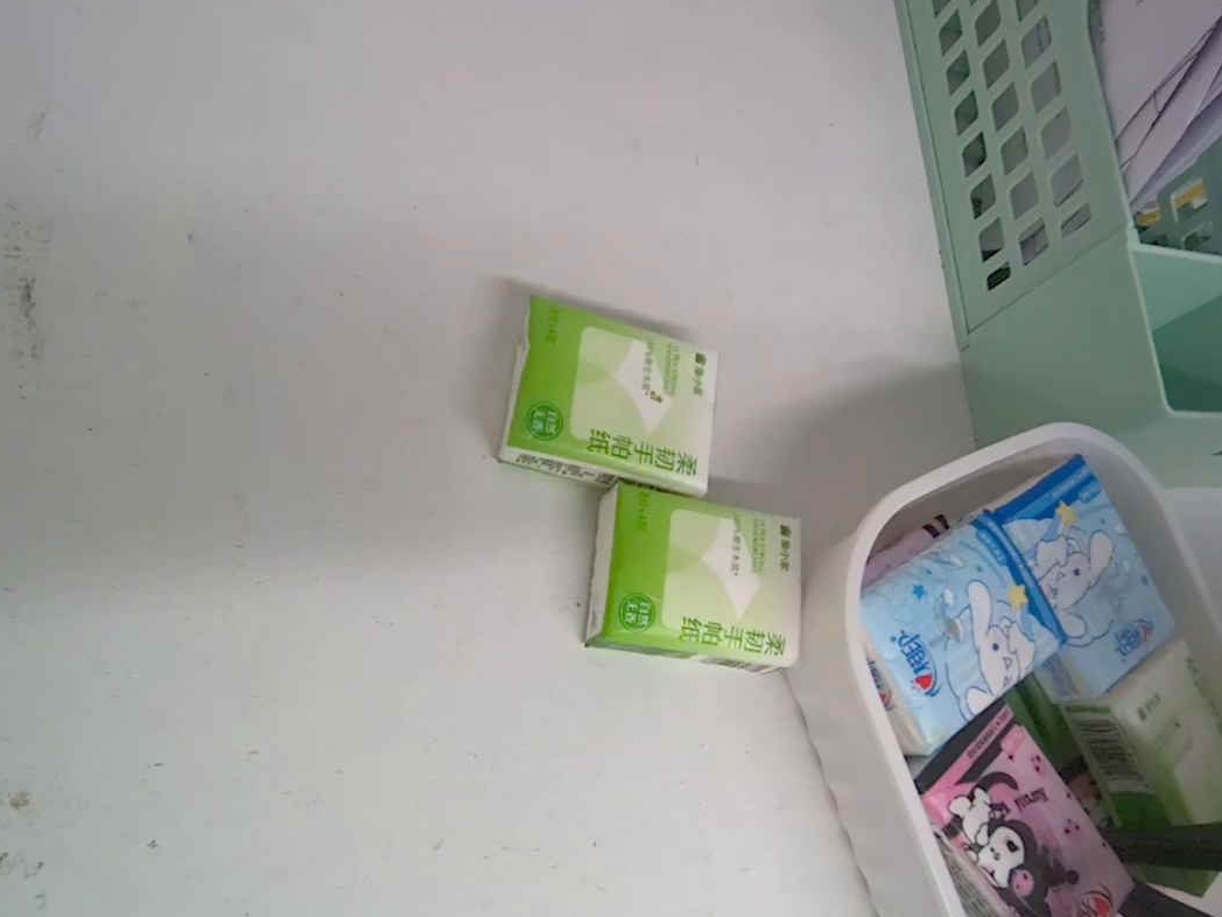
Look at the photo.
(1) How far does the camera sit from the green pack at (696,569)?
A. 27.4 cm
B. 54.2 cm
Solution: A. 27.4 cm
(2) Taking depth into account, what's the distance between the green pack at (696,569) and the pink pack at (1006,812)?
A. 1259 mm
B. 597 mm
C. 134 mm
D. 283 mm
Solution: C. 134 mm
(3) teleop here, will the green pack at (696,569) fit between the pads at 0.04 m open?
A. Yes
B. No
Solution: B. No
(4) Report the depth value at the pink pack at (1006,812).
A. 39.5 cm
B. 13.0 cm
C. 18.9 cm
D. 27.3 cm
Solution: D. 27.3 cm
